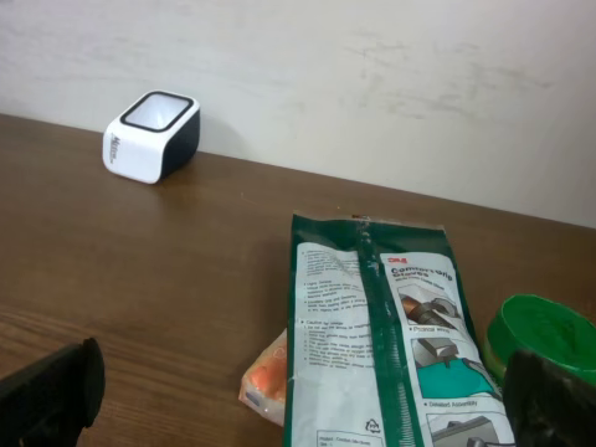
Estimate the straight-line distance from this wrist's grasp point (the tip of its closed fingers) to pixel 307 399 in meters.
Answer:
0.15

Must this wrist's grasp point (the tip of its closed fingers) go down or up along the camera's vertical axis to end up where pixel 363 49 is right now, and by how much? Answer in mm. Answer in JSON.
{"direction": "up", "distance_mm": 266}

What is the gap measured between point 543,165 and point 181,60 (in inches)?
21.16

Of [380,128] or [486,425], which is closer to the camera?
[486,425]

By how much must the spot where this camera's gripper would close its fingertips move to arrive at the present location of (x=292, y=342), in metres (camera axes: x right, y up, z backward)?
(-0.002, -0.043, -0.167)

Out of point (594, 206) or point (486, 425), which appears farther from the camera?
point (594, 206)

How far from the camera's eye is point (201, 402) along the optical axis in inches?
10.63

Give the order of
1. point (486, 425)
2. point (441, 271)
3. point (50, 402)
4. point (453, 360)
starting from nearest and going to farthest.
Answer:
1. point (50, 402)
2. point (486, 425)
3. point (453, 360)
4. point (441, 271)

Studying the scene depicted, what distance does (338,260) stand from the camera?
0.32 m

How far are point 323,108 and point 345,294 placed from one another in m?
0.36

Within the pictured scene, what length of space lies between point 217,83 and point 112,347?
41.4 cm

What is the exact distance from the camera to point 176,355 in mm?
300

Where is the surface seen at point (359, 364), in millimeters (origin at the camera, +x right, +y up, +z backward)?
(38, -88, -251)

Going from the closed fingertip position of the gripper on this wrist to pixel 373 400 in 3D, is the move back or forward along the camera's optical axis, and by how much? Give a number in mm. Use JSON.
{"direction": "forward", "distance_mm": 134}

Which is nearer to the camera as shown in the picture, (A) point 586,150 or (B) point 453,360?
(B) point 453,360

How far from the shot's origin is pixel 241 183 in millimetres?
564

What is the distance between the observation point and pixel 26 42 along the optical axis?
0.60m

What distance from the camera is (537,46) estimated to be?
19.69 inches

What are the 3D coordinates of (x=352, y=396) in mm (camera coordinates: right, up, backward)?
(31, -99, -230)

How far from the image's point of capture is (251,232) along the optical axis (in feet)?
1.51

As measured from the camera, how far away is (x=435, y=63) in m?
0.53

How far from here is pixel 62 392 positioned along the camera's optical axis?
82 mm

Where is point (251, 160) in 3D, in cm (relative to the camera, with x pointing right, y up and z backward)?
(-7.4, 9.9, -63.6)

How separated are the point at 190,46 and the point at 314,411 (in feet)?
1.71

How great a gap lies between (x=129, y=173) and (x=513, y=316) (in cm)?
45.9

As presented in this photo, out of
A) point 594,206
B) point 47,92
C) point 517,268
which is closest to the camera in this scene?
point 517,268

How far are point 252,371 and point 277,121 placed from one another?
1.359ft
